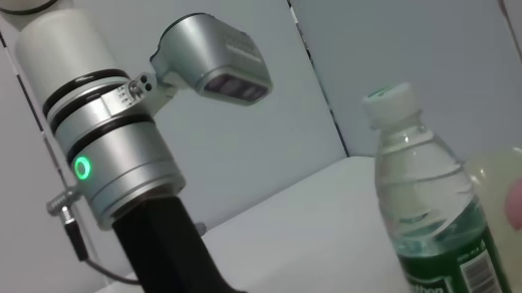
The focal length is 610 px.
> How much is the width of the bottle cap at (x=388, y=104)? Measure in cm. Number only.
3.0
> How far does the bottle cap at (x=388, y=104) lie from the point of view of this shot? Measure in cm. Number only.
36.4
